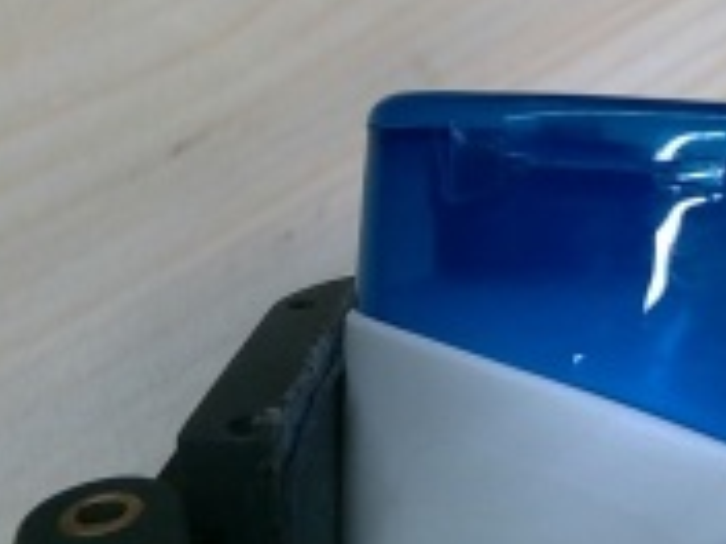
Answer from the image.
[request] If I'm looking through this camera, how far away is point <138, 59>? (in cm) Return JSON.
[reply] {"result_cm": 18.5}
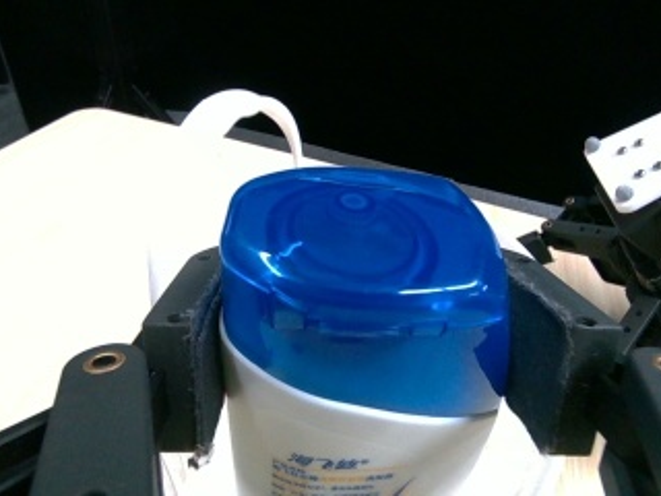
[request] If I'm looking through this camera, how far away is point <393, 412>? (in cm) Return JSON.
[reply] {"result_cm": 7.4}
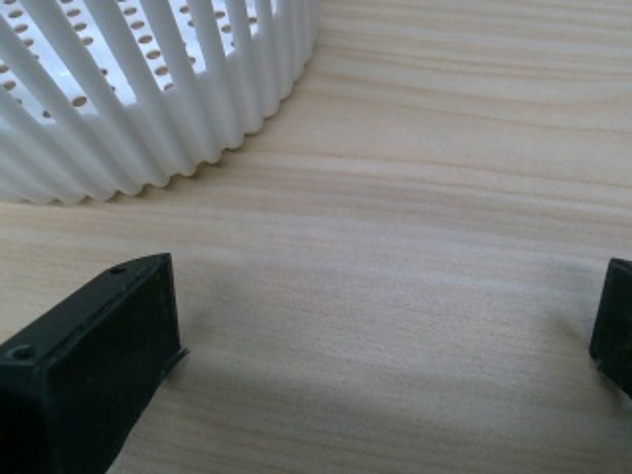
[request] If I'm looking through this camera, how far away is point <504, 415>? (in cm) Return JSON.
[reply] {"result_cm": 11.8}
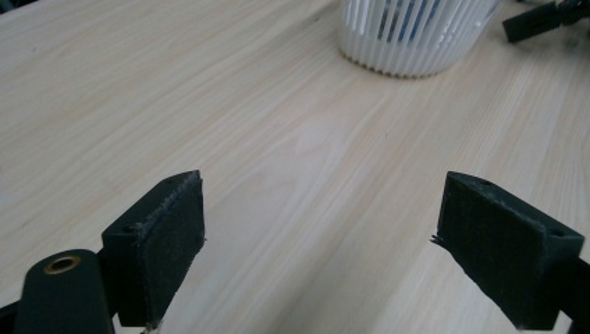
[request] If I'm looking through this camera, how far away is point <162, 81>? (in cm) Return JSON.
[reply] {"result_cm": 25.6}
